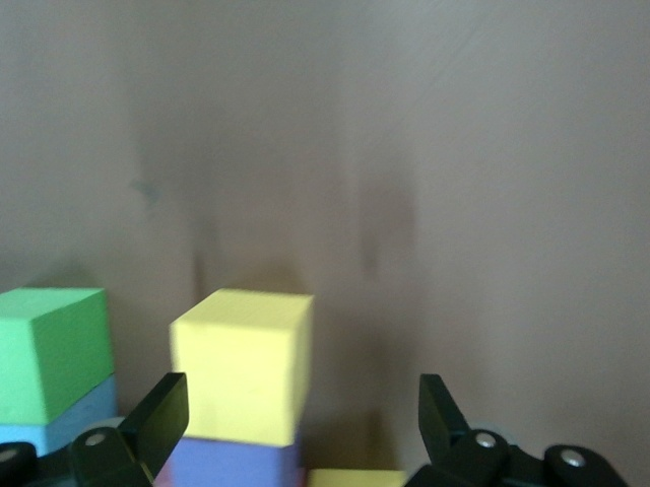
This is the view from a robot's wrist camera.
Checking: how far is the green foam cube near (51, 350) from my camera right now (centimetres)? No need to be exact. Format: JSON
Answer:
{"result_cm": 21}
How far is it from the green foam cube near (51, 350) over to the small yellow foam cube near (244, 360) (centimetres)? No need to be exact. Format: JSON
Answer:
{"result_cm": 11}
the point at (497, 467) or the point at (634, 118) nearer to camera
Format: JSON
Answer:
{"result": "point at (497, 467)"}
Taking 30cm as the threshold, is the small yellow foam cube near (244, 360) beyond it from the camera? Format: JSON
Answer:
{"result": false}
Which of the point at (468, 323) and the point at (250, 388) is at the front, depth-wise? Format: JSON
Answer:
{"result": "point at (250, 388)"}
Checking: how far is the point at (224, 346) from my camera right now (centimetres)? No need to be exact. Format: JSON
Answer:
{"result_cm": 19}
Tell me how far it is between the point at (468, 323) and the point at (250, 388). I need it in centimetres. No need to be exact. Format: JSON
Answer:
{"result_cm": 13}
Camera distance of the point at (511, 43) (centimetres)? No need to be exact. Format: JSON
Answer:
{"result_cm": 21}
